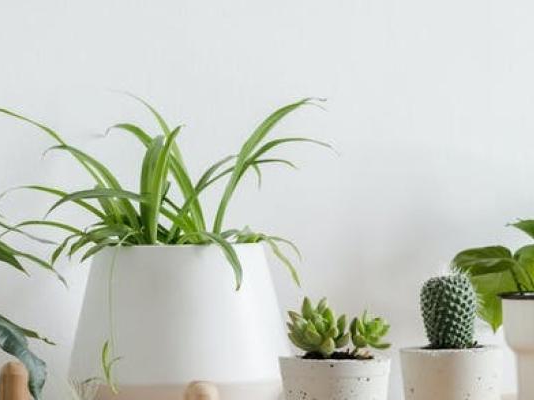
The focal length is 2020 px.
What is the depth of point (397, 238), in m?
2.15
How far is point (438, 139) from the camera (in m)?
2.18
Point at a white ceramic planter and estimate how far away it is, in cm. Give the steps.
Position in the image: (182, 332)
Endpoints: (80, 314), (287, 353)
Apparent size = √((287 - 80)² + (353 - 314)²) = 211 px
Real size ≈ 18.4 cm
Distance from the camera = focal length × real size / apparent size = 2020 × 18.4 / 211 = 176.2 cm
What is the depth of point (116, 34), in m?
1.96
